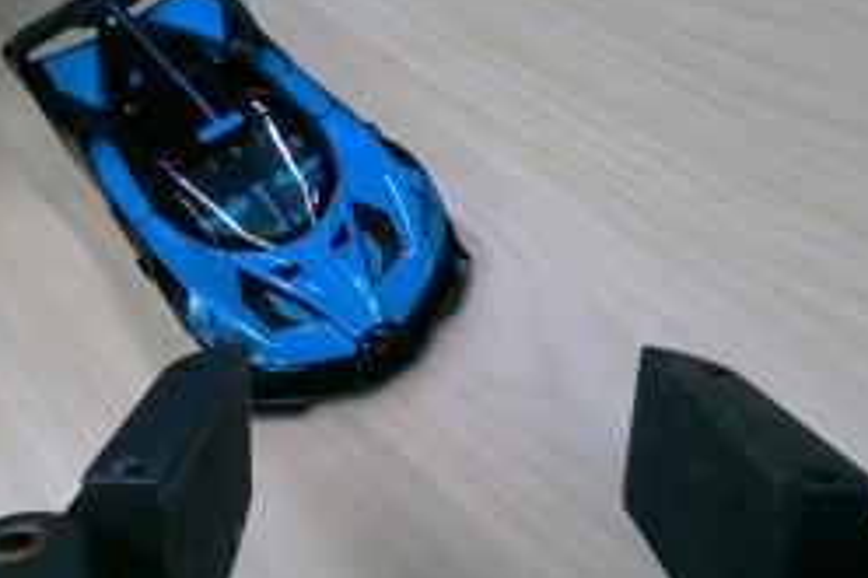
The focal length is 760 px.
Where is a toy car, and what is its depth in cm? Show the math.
Position in the image: (278, 211)
Endpoints: (136, 255), (338, 104)
Apparent size = √((338 - 136)² + (255 - 104)²) = 252 px
Real size ≈ 6.3 cm
Depth = focal length × real size / apparent size = 760 × 6.3 / 252 = 19.0 cm
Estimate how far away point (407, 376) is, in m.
0.175
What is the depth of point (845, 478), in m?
0.067
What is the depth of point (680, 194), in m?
0.191
